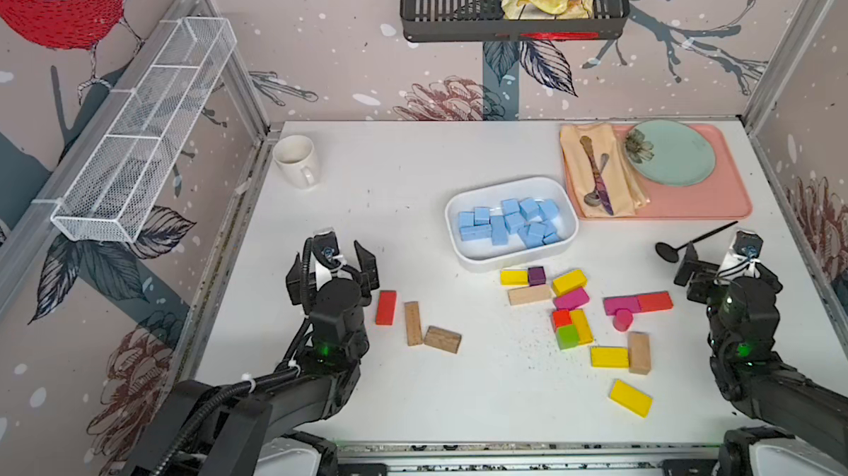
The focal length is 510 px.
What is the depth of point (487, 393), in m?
0.838
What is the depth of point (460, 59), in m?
1.139
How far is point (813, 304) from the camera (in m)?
0.947
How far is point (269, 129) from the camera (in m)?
1.256
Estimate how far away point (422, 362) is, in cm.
87.4
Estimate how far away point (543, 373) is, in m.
0.857
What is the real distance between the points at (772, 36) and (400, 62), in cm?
80.2
